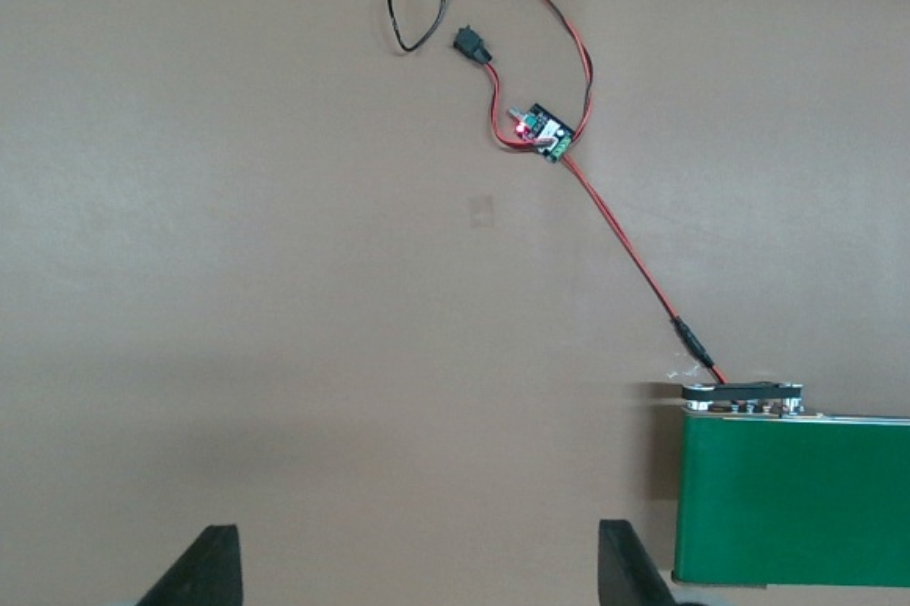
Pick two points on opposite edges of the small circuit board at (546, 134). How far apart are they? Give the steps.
Physical size ≈ 6.6 cm
Endpoints: (512, 109), (567, 150)
Size in the image = √((567 - 512)² + (150 - 109)²) = 69 px
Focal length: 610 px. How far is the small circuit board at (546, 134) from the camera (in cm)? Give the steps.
Distance = focal length · physical size / size in the image = 610 · 6.6 / 69 = 58.3 cm
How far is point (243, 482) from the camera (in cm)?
59.0
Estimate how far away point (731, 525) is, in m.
0.54
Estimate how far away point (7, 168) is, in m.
0.57
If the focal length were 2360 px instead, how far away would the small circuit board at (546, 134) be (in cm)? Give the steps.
Distance = focal length · physical size / size in the image = 2360 · 6.6 / 69 = 225.7 cm
